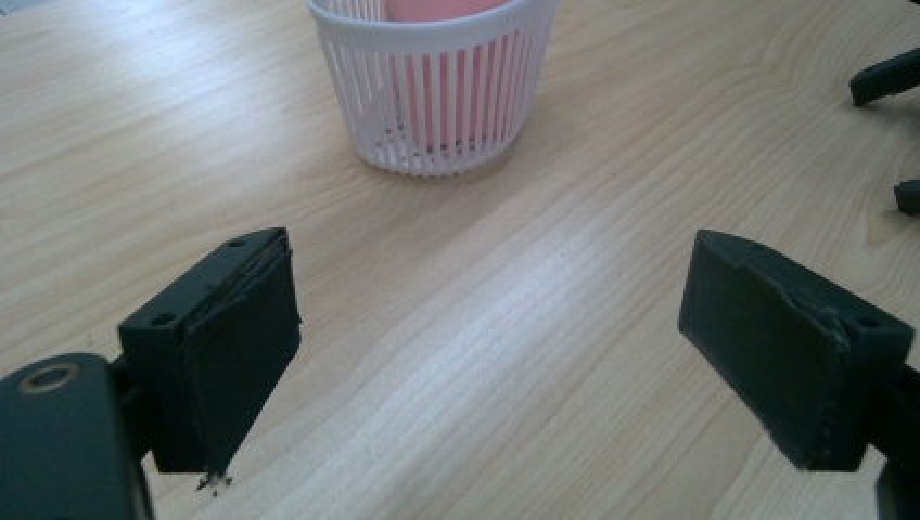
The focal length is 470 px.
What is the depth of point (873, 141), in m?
0.300
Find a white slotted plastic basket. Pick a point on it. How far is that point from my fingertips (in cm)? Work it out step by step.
Where the fingertips would meet: at (502, 268), depth: about 11.2 cm
White slotted plastic basket: at (432, 79), depth: about 20.3 cm
Forward = object depth - fingertip depth = 20.3 - 11.2 = 9.1 cm
Right of the fingertips: about -2.2 cm
Down from the fingertips: about -8.0 cm
Distance = sqrt(forward^2 + right^2 + down^2) = sqrt(9.1^2 + (-2.2)^2 + (-8.0)^2) = 12.3 cm
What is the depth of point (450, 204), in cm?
25.6
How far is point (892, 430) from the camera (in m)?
0.062
